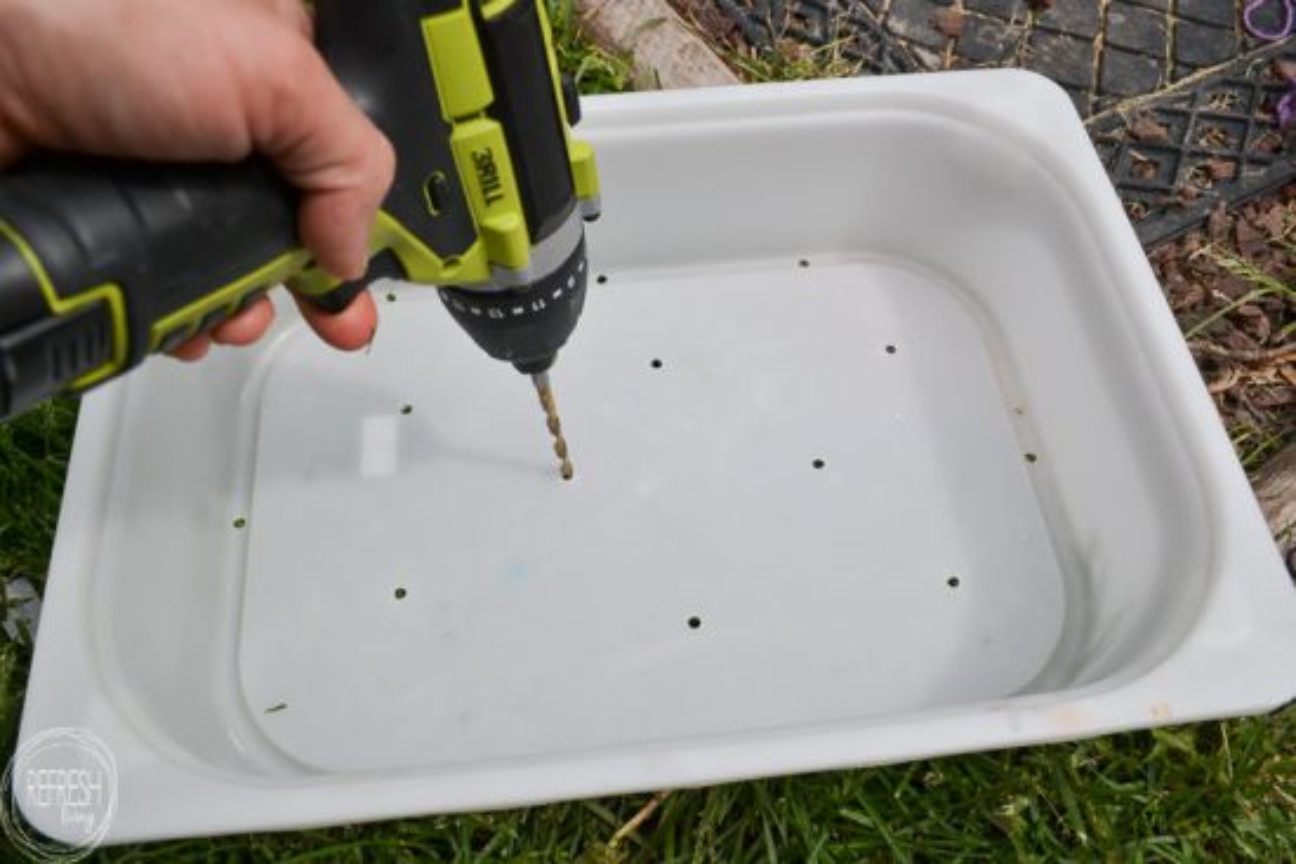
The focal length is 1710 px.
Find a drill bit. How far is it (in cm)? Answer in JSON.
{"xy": [552, 422], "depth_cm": 87.2}
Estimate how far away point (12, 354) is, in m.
0.569
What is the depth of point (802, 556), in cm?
88.5
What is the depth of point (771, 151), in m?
0.932
